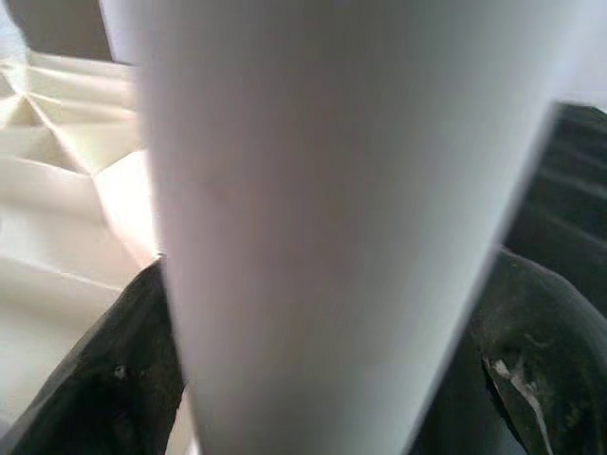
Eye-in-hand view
what is distance of the spot at pixel x=526, y=274 to the camera
Answer in a sentence.
Looking through the camera, the spot at pixel x=526, y=274 is about 6.6 cm away.
Kindly provide the distance between the spot at pixel x=148, y=277 and the spot at pixel x=244, y=407. Answer in a sentence.
Taking depth into account, the spot at pixel x=148, y=277 and the spot at pixel x=244, y=407 are 3.0 cm apart.
the depth at the spot at pixel x=501, y=360? Answer in a sentence.
The estimated depth of the spot at pixel x=501, y=360 from the camera is 6.8 cm.
From the camera's point of view, how much farther is the spot at pixel x=148, y=277 than the spot at pixel x=377, y=27? Answer in a sentence.
The distance from the camera to the spot at pixel x=148, y=277 minus the distance to the spot at pixel x=377, y=27 comes out to 2.0 cm.
need distance the spot at pixel x=501, y=360 to the spot at pixel x=526, y=274
Answer in a sentence.
Measured point to point, the spot at pixel x=501, y=360 and the spot at pixel x=526, y=274 are 1.6 cm apart.
